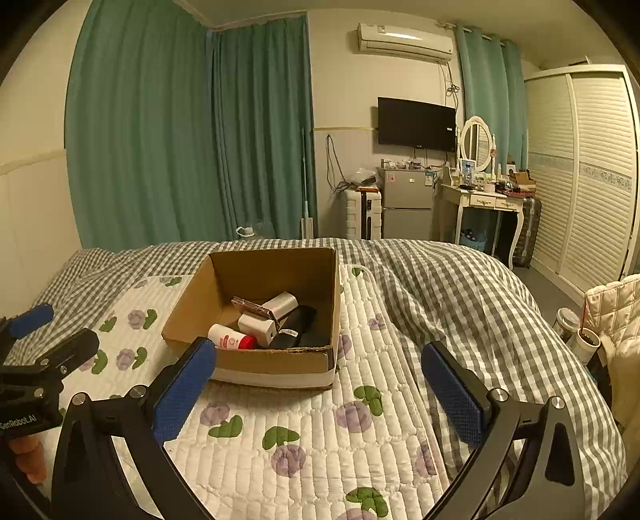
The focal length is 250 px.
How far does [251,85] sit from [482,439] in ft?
8.268

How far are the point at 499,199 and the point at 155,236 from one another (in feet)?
8.232

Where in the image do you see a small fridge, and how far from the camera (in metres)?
(406, 204), 1.748 metres

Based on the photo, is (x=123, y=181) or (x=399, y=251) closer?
(x=399, y=251)

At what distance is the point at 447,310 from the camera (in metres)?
0.324

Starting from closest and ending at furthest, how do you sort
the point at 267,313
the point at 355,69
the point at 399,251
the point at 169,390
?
the point at 169,390 < the point at 267,313 < the point at 399,251 < the point at 355,69

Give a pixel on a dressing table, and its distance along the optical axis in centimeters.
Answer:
(484,204), 159.3 centimeters

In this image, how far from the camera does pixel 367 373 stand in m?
0.301

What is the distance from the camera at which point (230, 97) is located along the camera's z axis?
179.5 centimetres

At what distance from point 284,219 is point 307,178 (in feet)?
1.438

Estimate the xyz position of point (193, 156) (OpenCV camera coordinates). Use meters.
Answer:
(-0.996, -0.886, 1.629)

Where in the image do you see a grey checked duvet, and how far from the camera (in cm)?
(460,288), 32.6 cm

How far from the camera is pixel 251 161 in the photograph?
2075 mm

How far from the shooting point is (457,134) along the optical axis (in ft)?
5.636

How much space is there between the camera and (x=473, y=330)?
273mm

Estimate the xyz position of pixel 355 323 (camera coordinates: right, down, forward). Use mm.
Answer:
(57, 88, 381)

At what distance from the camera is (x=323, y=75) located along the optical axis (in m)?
1.691

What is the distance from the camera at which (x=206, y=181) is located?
1.875 metres

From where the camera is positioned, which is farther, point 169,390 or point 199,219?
point 199,219

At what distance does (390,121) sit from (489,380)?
6.920 feet

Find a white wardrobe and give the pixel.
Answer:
(588, 180)
